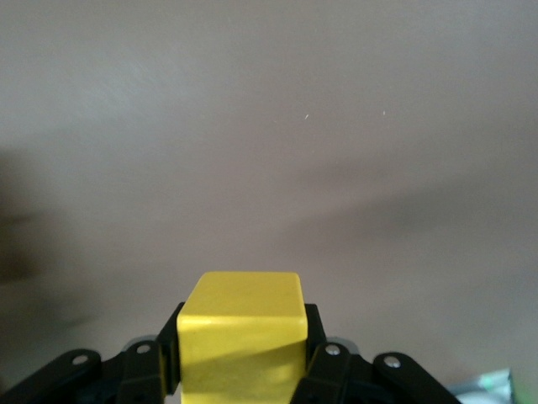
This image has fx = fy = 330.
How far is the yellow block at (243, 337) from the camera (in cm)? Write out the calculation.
True span: about 5.0 cm
Edge pixels: (179, 337), (306, 337)
Span in the image = 306 - 179 = 127 px
Depth = focal length * true span / span in the image = 330 * 5.0 / 127 = 13.0 cm
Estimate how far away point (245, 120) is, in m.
0.41
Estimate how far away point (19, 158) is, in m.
0.42
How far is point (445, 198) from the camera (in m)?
0.45
